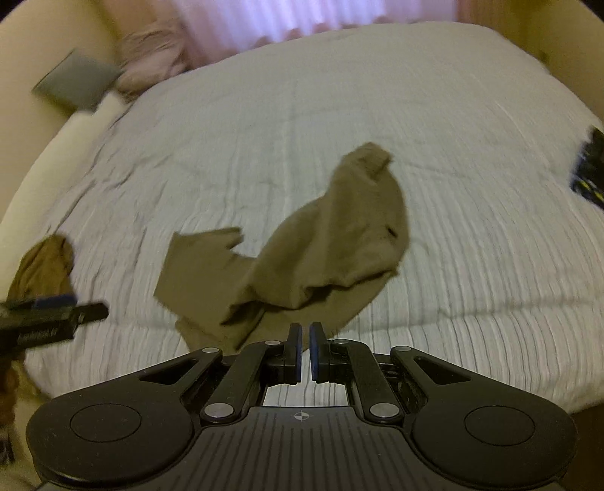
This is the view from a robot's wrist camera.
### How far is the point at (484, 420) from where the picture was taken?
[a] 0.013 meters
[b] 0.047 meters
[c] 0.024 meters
[b] 0.047 meters

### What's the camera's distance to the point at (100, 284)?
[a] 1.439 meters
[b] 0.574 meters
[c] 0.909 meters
[b] 0.574 meters

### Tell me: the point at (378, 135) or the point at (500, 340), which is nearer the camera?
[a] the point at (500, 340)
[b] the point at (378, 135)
[a] the point at (500, 340)

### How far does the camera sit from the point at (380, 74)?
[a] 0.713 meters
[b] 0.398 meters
[a] 0.713 meters

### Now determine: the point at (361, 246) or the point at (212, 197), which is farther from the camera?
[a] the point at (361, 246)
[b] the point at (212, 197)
[b] the point at (212, 197)

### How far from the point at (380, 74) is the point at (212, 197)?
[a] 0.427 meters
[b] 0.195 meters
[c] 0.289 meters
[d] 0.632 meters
[d] 0.632 meters

